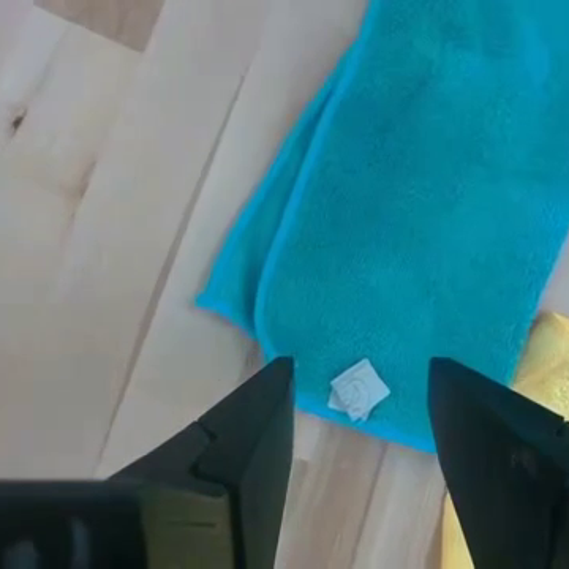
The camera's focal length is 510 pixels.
Q: how wide is the small white tag at (356, 389), more than 0.01 meters? Yes or no?
A: Yes
Q: What's the camera's distance to the small white tag at (356, 389)? Answer in m. A rough figure will do. Reply in plain English.
A: The camera sees the small white tag at (356, 389) at a depth of 0.23 meters.
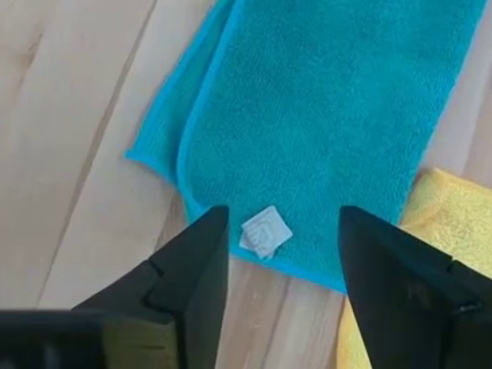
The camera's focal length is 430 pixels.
Q: What's the camera's distance to the small white tag at (268, 231)? Answer in m. A rough figure will do. Reply in plain English.
A: The camera sees the small white tag at (268, 231) at a depth of 0.23 meters.
